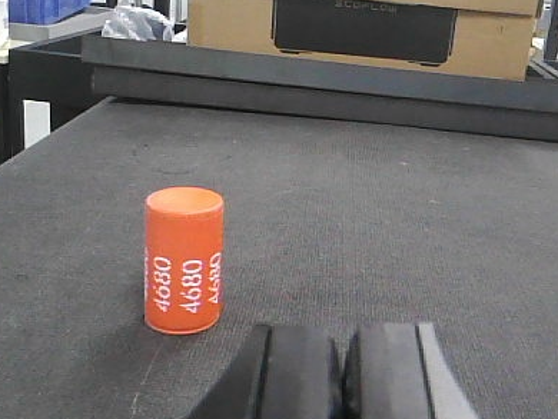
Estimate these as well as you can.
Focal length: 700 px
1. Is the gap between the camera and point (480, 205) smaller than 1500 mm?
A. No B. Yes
B. Yes
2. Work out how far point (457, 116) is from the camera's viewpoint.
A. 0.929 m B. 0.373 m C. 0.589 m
A. 0.929 m
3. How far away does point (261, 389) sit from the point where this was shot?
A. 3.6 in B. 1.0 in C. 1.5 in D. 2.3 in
A. 3.6 in
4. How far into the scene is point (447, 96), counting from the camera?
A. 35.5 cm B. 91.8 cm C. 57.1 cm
B. 91.8 cm
